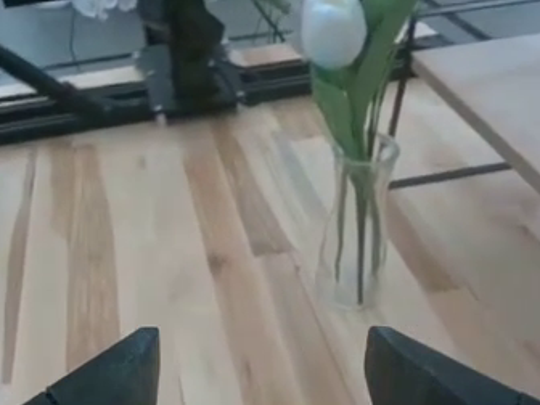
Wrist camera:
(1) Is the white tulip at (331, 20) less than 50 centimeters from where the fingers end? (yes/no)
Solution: Yes
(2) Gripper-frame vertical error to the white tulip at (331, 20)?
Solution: Up: 7.5 centimeters
